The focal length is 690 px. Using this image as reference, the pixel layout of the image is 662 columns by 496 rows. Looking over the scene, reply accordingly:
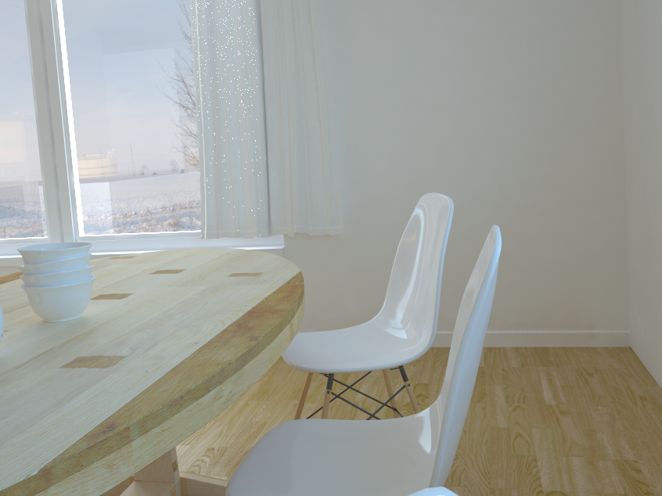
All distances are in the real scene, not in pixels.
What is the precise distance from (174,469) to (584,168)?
91.8 inches

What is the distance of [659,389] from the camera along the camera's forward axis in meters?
2.84

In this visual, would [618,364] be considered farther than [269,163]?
No

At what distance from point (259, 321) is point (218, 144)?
7.72 feet

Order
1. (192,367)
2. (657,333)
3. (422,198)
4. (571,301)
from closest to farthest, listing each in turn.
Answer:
(192,367) < (422,198) < (657,333) < (571,301)

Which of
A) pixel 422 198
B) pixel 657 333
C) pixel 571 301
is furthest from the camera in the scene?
pixel 571 301

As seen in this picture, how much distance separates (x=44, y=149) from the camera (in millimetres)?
3966

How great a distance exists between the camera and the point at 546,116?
3327mm

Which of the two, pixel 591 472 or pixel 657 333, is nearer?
pixel 591 472

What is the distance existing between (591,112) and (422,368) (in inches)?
57.2

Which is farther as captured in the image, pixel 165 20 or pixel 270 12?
pixel 165 20

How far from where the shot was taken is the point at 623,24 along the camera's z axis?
3.14 m

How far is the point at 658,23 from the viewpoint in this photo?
8.40ft

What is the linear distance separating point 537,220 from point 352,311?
3.45 ft

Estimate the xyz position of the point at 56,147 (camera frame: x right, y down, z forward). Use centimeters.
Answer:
(-159, -58, 395)

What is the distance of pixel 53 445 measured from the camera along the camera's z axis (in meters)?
0.83

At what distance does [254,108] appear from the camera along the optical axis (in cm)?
350

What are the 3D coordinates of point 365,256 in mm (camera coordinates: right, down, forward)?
(176, 41, 3614)

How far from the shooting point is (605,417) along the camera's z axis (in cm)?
261

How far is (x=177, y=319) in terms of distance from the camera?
1419 millimetres

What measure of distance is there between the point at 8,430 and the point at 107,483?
15 centimetres

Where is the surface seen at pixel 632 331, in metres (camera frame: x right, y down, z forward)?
(1.43, 0.39, 3.34)

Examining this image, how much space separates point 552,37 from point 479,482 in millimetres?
2120
